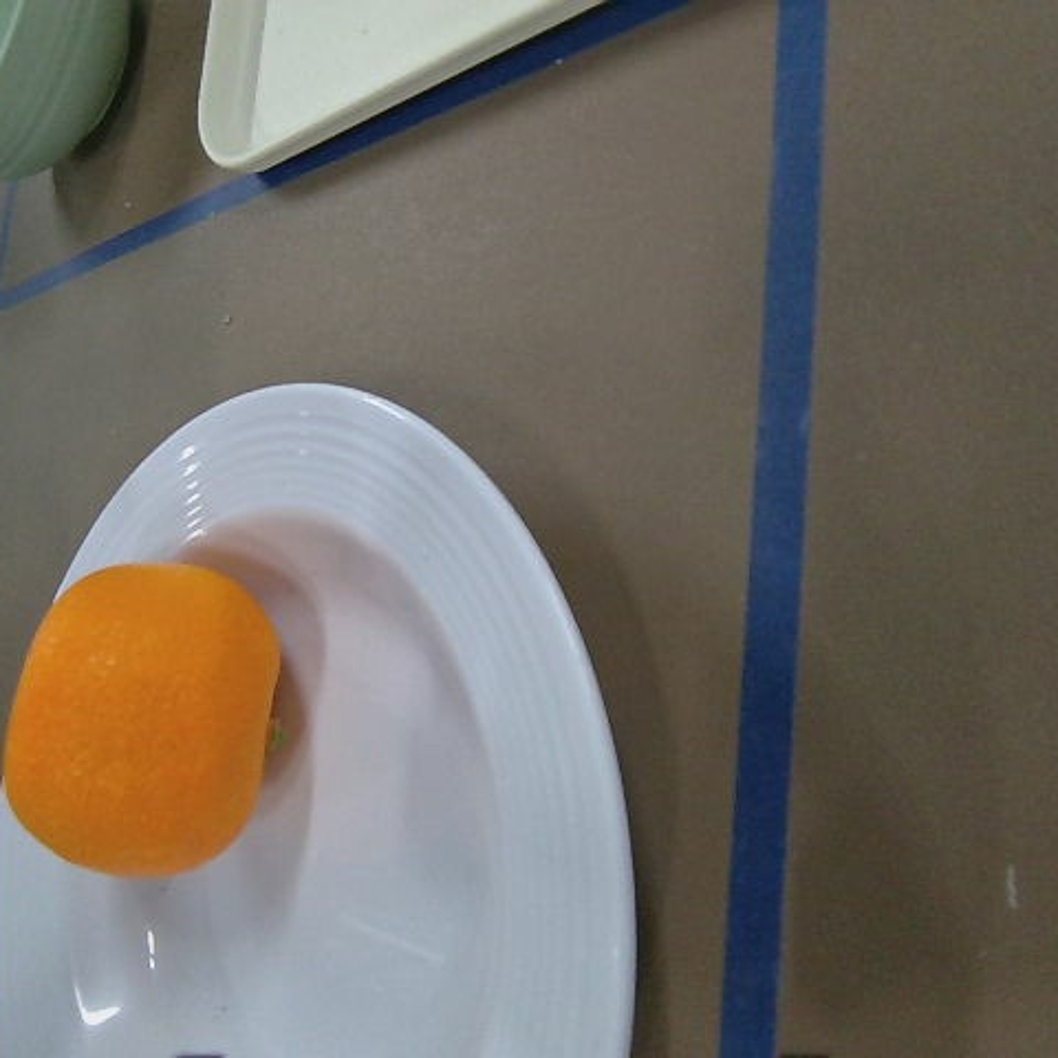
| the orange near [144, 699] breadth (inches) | 2.3 |
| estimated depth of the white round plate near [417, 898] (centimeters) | 22.2 |
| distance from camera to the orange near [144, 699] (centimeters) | 22.8 |
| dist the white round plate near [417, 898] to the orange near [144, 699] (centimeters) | 7.5 |
